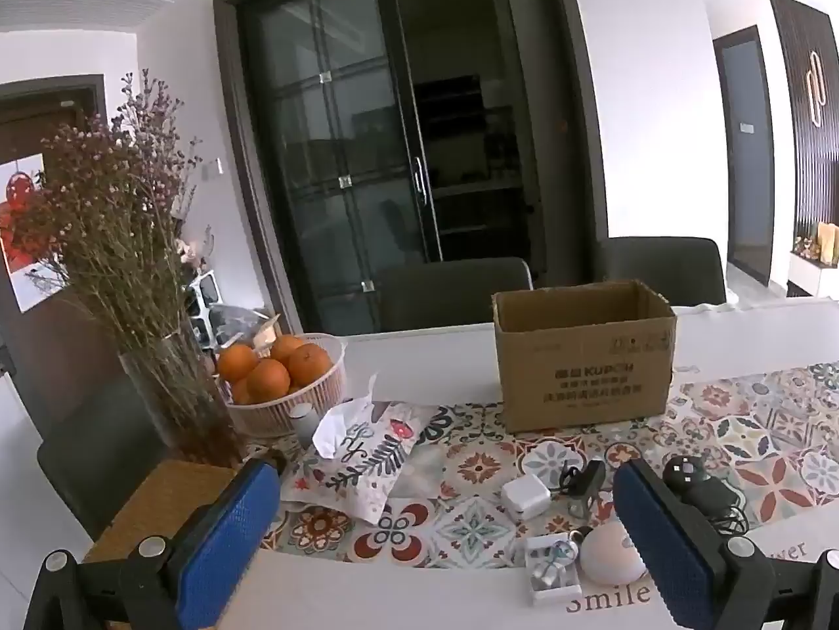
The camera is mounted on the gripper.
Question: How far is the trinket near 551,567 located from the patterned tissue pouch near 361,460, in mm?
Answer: 247 millimeters.

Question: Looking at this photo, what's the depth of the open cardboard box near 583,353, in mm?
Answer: 473 millimeters.

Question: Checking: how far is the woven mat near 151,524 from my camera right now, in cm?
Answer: 34.0 centimeters.

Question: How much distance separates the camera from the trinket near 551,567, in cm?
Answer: 32.8 centimeters.

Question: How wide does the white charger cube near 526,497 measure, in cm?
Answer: 5.3 centimeters.

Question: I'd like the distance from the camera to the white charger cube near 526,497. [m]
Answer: 0.408 meters.

